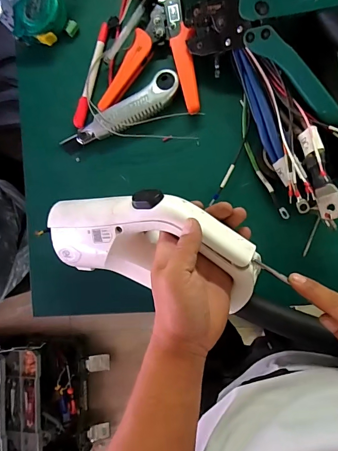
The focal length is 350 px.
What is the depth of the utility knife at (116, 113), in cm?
45.5
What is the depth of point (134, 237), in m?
0.332
